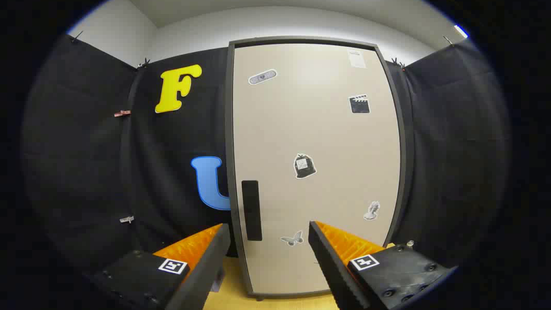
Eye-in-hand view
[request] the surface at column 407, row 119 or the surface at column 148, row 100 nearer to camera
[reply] The surface at column 148, row 100
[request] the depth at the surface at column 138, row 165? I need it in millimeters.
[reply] 652 millimeters
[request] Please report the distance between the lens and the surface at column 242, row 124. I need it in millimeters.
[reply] 316 millimeters
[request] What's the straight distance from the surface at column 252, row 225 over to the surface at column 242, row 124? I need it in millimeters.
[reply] 239 millimeters
